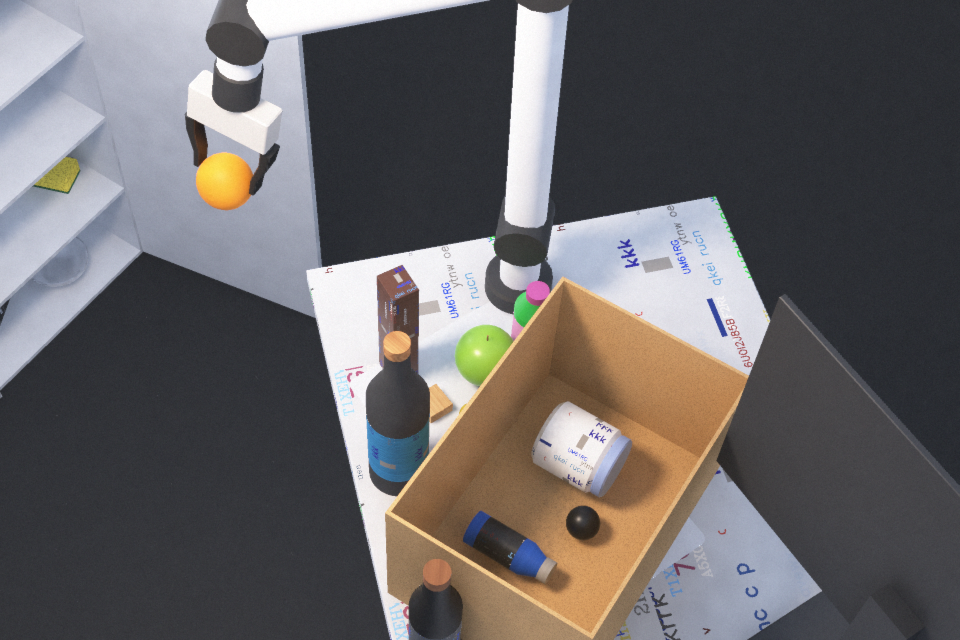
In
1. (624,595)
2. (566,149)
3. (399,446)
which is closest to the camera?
(624,595)

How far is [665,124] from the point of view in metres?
3.38

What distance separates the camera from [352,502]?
278.8 centimetres

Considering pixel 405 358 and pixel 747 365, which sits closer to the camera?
pixel 405 358

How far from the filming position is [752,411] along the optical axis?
1532mm

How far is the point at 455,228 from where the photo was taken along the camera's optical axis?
3.18 meters

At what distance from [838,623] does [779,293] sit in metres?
1.49

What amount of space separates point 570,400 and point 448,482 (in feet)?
0.83

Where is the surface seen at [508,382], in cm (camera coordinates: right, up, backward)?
(3.5, -7.6, -171.1)

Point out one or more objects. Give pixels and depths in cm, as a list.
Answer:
- bottle (396, 418): 162.2 cm

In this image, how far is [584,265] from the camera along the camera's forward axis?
199.5 cm

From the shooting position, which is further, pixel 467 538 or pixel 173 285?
pixel 173 285

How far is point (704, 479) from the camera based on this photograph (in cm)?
171.5

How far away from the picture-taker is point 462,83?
3424mm

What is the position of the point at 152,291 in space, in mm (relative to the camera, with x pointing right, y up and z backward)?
(-709, 62, -3047)

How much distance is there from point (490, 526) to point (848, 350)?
155.2cm

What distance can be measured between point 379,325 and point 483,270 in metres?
0.24

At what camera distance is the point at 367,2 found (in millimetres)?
1547
